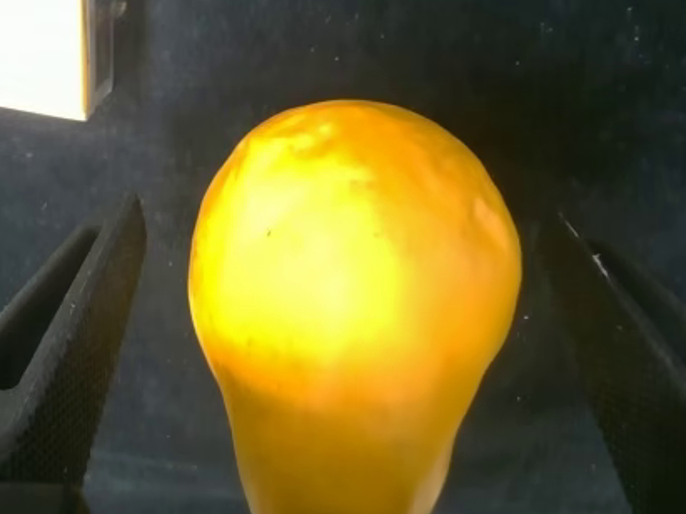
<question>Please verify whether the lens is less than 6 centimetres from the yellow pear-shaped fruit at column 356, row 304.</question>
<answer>No</answer>
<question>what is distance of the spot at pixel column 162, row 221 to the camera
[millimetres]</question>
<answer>Approx. 137 millimetres</answer>
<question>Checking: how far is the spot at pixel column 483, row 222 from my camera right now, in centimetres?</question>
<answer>Approx. 9.7 centimetres</answer>
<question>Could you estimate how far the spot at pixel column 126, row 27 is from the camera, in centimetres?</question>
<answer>Approx. 10.9 centimetres</answer>
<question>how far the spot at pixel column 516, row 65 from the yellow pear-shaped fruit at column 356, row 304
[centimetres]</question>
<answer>Approx. 6.9 centimetres</answer>
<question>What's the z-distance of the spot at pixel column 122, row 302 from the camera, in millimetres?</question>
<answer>Approx. 109 millimetres</answer>
